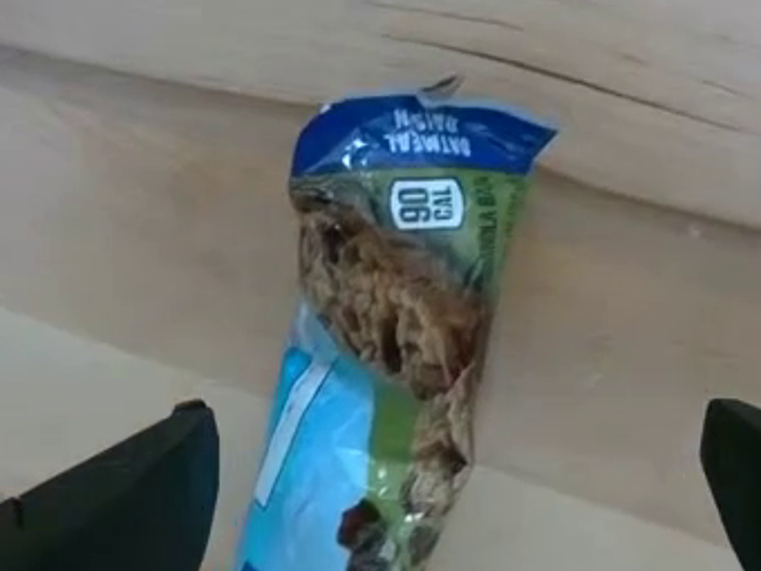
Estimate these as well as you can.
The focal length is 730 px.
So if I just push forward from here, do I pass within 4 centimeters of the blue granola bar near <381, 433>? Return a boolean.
True
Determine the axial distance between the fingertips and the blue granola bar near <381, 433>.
0.3 inches
